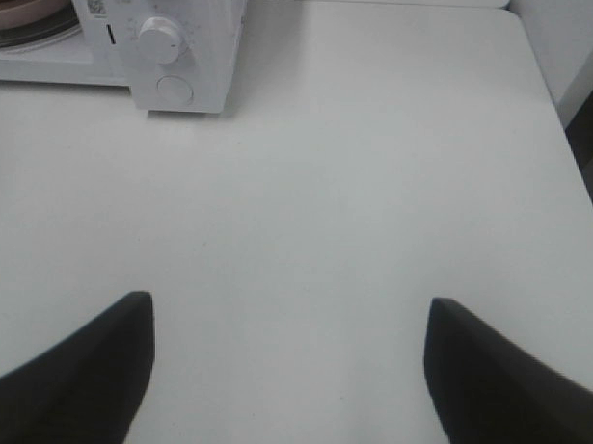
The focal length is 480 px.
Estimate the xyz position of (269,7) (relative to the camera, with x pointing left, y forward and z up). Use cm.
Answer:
(3.7, 64.8, 29.3)

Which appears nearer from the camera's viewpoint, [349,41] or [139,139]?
[139,139]

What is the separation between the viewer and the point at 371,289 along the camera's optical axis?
1.369ft

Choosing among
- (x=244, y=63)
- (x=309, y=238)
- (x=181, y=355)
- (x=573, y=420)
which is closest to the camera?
(x=573, y=420)

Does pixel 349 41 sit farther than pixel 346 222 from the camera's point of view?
Yes

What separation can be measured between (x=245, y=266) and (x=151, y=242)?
89 millimetres

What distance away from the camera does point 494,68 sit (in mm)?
584

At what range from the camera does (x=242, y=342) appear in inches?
15.31

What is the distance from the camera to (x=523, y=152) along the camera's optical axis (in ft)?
1.668

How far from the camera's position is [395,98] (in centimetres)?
55.2

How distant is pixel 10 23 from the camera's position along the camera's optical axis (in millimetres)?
504

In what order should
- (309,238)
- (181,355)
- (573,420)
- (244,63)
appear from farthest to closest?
(244,63) → (309,238) → (181,355) → (573,420)

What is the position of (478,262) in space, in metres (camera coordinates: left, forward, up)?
(-0.162, 0.434, -0.036)

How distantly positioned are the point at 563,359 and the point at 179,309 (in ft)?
1.012

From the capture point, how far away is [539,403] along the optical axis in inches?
3.06

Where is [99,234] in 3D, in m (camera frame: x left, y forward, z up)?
(0.180, 0.444, -0.011)

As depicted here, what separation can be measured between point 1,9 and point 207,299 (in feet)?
1.233

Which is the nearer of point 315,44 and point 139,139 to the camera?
point 139,139

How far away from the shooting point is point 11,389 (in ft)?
0.241

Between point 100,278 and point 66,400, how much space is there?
0.371 m

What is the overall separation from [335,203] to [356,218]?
0.026 m

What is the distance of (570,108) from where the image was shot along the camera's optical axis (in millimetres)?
547

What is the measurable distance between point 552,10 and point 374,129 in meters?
0.263
